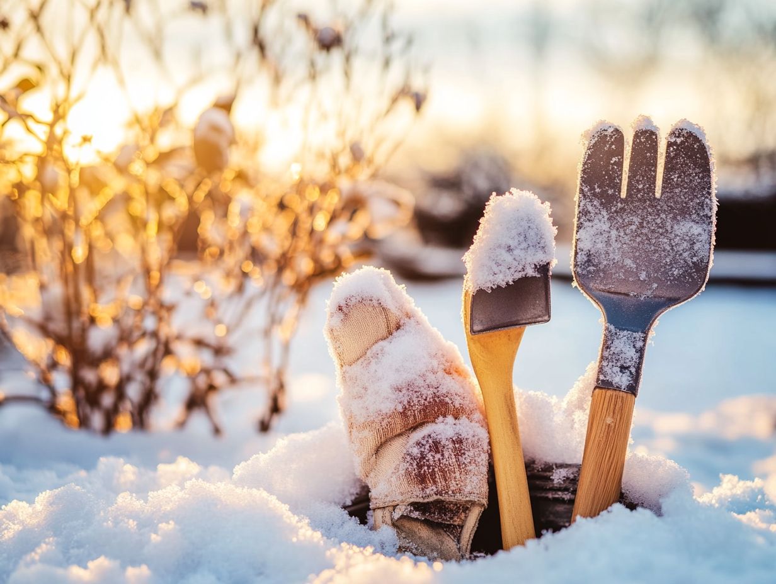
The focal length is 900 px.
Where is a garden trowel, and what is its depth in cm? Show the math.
Position in the image: (496, 384)
Opposite edges: (502, 287), (507, 547)
Size in pixels = sqrt((507 - 502)**2 + (547 - 287)**2) = 260 px
Actual size ~ 16.4 cm
Distance = focal length * actual size / size in pixels = 900 * 16.4 / 260 = 56.8 cm
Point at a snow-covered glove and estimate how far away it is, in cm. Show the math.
Position in the image: (409, 416)
Opposite edges: (360, 270), (455, 558)
Size in pixels = sqrt((455 - 360)**2 + (558 - 270)**2) = 303 px
Actual size ~ 19.5 cm
Distance = focal length * actual size / size in pixels = 900 * 19.5 / 303 = 57.9 cm
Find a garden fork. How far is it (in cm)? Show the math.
Position in the image: (634, 272)
Opposite edges: (594, 514), (656, 129)
Size in pixels = sqrt((656 - 594)**2 + (514 - 129)**2) = 390 px
Actual size ~ 24.5 cm
Distance = focal length * actual size / size in pixels = 900 * 24.5 / 390 = 56.5 cm
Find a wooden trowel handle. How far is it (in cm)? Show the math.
Position in the image: (507, 460)
Opposite edges: (495, 371), (520, 544)
Size in pixels = sqrt((520 - 495)**2 + (544 - 371)**2) = 175 px
Actual size ~ 11.0 cm
Distance = focal length * actual size / size in pixels = 900 * 11.0 / 175 = 56.6 cm
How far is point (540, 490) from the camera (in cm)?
60.8
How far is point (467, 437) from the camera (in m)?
0.57
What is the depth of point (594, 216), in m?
0.57
